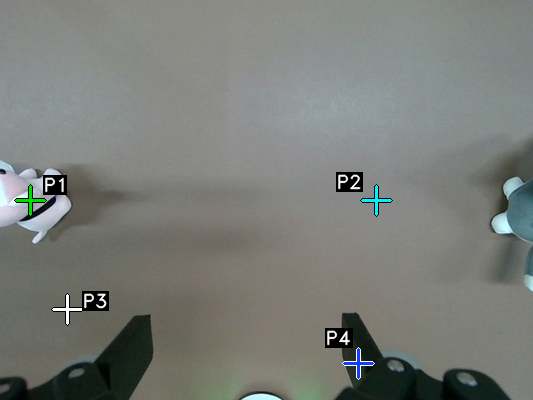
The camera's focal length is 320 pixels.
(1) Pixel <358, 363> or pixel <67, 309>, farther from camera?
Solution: Pixel <67, 309>.
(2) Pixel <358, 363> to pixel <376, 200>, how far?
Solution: Roughly 0.538 metres.
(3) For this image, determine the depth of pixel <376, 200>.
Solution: Roughly 0.626 metres.
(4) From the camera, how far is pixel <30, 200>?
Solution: Roughly 0.526 metres.
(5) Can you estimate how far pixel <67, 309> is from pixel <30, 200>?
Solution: Roughly 0.286 metres.
